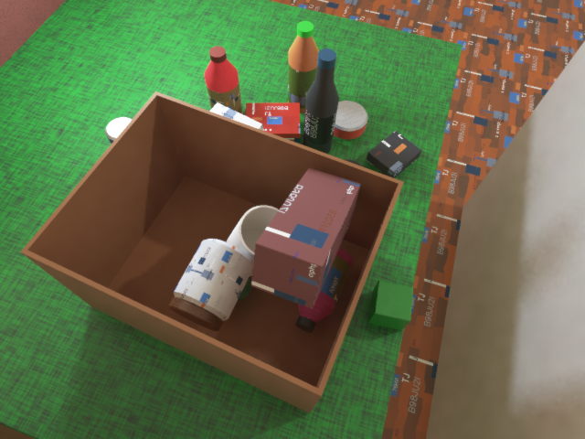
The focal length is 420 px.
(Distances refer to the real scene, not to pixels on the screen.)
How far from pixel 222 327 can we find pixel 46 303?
0.303 metres

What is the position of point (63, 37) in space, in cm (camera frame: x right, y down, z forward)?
(-56.2, -44.7, 103.6)

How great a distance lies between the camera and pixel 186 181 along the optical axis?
2.735 feet

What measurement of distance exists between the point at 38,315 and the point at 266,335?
1.250 feet

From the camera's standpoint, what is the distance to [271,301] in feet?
2.358

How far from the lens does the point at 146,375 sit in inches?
25.98

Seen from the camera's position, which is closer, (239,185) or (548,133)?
(239,185)

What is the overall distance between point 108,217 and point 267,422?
0.394 meters

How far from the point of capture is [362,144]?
89.2 centimetres

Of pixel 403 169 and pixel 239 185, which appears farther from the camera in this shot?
pixel 403 169

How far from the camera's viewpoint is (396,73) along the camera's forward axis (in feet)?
3.269

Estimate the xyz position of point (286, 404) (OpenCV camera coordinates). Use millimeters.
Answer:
(-9, 282, 643)

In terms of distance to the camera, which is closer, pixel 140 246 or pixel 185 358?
pixel 185 358

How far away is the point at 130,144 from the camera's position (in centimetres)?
63.4

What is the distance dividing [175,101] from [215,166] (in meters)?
0.147

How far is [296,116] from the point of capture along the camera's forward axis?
852 millimetres

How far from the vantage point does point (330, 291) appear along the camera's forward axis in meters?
0.668
